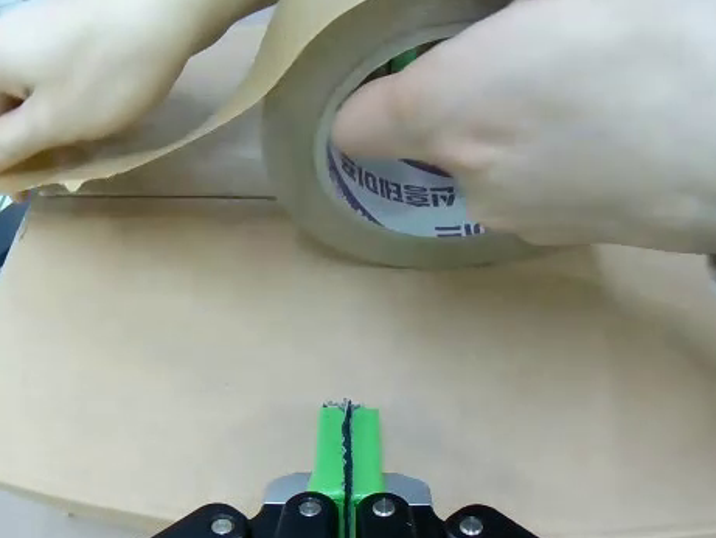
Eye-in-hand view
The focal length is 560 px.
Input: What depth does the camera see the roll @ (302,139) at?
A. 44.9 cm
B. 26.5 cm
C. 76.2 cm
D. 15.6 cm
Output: D
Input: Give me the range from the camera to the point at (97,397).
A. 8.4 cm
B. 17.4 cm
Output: B
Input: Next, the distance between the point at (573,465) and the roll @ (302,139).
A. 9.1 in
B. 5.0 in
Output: B
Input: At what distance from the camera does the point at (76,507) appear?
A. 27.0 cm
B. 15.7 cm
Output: B
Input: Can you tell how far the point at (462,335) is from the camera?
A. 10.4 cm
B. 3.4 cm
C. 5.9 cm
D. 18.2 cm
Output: D
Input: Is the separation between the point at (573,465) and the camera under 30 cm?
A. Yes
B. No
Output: A
